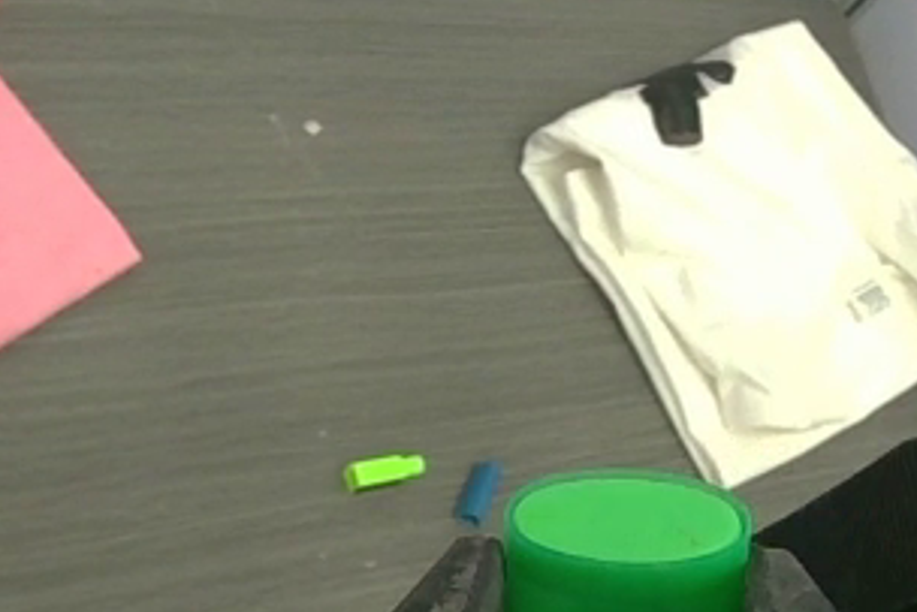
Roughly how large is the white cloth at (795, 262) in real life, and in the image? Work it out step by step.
Actual size ~ 20.0 cm
Edges: (700, 104), (880, 405)
Size in the image = sqrt((880 - 700)**2 + (405 - 104)**2) = 351 px
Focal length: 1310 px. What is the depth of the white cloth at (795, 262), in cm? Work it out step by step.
Depth = focal length * actual size / size in the image = 1310 * 20.0 / 351 = 74.6 cm
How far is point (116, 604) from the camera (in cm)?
52.5
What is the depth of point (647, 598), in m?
0.131
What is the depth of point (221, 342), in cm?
58.7
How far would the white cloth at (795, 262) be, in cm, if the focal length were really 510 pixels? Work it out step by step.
Depth = focal length * actual size / size in the image = 510 * 20.0 / 351 = 29.1 cm
